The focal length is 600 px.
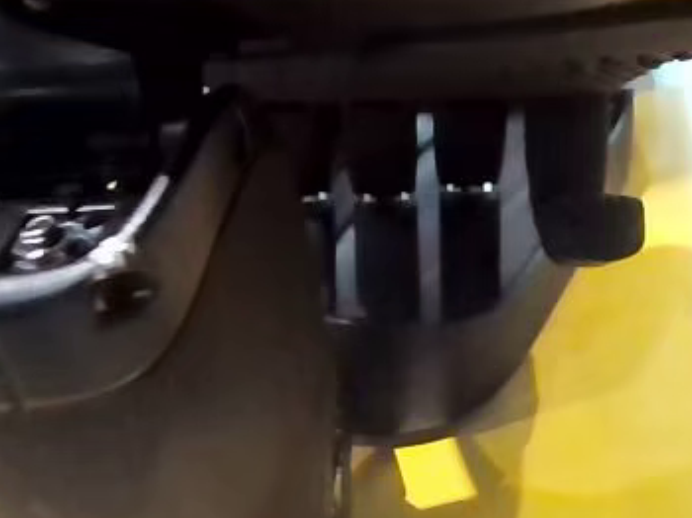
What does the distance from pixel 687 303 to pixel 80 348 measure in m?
0.14

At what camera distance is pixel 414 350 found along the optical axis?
0.10 metres

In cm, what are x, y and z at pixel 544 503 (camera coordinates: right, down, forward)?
(3.6, 4.4, 11.1)

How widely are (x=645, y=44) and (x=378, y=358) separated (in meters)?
0.06

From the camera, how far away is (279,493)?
2.79 inches

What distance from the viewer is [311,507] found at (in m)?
0.08

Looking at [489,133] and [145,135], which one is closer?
[145,135]

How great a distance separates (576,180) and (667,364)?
5.9cm

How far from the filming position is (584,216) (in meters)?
0.10

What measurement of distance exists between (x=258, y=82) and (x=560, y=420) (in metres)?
0.10

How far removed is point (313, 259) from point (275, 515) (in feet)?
0.10

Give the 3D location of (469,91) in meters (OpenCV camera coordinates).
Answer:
(0.015, -0.020, 0.069)

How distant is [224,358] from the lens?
60 mm

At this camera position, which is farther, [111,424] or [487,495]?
[487,495]

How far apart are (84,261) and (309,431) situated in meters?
0.04

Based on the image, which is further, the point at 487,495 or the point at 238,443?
the point at 487,495

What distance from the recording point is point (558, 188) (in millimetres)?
99

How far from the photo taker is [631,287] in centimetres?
16.1

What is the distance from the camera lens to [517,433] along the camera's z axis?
12.8 cm

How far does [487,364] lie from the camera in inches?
4.22

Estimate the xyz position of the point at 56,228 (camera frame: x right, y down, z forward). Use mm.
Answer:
(-25, -3, 53)
